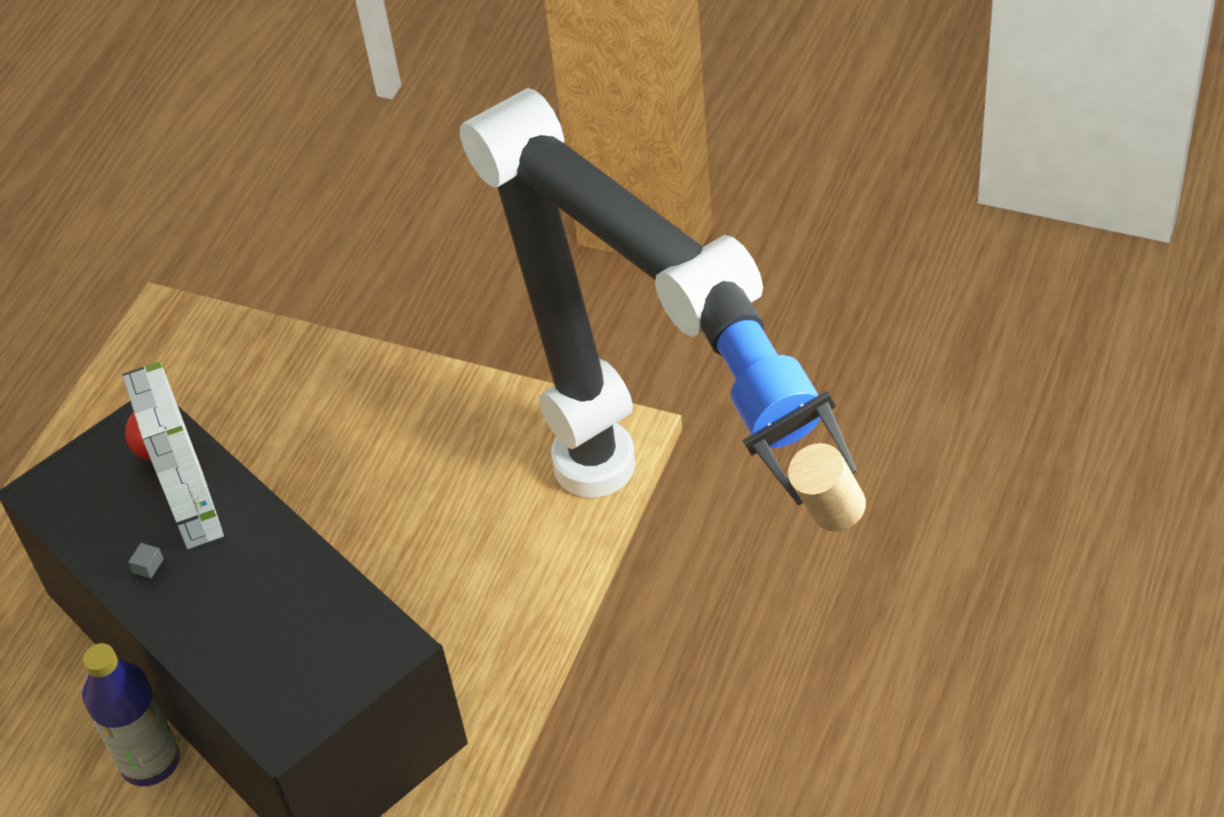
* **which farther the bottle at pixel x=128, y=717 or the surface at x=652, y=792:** surface at x=652, y=792
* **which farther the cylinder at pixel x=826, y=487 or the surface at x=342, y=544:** surface at x=342, y=544
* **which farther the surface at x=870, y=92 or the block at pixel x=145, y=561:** surface at x=870, y=92
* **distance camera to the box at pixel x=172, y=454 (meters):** 2.0
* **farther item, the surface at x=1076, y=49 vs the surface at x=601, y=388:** surface at x=1076, y=49
